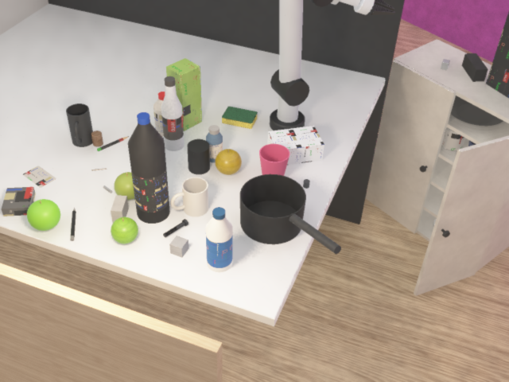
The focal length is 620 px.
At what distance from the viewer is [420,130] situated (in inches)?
94.24

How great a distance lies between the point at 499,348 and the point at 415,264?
458 millimetres

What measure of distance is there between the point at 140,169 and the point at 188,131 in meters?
0.456

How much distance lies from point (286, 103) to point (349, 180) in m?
0.799

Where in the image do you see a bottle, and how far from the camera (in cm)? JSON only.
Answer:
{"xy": [149, 171], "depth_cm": 151.4}

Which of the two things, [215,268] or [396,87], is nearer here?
[215,268]

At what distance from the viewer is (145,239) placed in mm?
1585

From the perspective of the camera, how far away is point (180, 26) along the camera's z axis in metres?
2.413

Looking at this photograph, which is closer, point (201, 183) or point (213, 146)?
point (201, 183)

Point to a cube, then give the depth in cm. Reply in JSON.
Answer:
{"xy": [179, 246], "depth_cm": 152.5}

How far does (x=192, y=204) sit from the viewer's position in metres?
1.626

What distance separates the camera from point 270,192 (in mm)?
1685

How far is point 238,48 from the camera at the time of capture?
234.9cm

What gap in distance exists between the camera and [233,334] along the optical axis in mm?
2248

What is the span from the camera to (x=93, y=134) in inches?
72.94

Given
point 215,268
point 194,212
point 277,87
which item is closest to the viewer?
point 215,268

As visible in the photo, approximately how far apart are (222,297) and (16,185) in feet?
2.291

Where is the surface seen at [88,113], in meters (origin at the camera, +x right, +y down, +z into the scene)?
(-0.486, -0.227, 1.818)

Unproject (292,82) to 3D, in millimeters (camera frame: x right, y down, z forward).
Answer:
(111, -320, 1831)
